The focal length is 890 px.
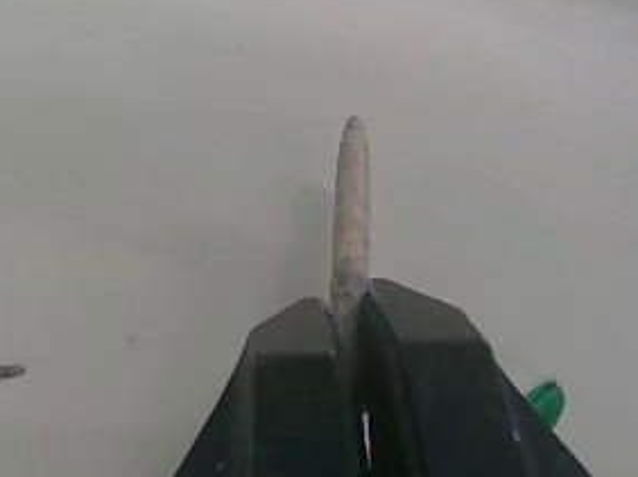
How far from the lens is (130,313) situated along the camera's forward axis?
5.00 inches

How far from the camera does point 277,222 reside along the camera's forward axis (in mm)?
141

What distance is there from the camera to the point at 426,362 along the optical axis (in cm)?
7.7

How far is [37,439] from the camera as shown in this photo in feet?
0.372

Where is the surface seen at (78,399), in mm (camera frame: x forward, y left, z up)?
(118, 32, -21)

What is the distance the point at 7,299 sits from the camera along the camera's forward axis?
0.413 feet

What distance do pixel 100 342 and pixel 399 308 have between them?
0.170 ft

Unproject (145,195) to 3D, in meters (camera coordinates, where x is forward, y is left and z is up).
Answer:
(0.142, 0.028, 0.007)

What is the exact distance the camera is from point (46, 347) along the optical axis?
122mm

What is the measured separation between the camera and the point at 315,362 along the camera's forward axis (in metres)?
0.078

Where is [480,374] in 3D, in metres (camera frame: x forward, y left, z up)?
(0.076, -0.013, -0.011)

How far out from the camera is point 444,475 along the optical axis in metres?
0.065

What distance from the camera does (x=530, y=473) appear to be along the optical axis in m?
0.067

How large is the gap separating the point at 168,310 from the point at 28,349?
20 mm
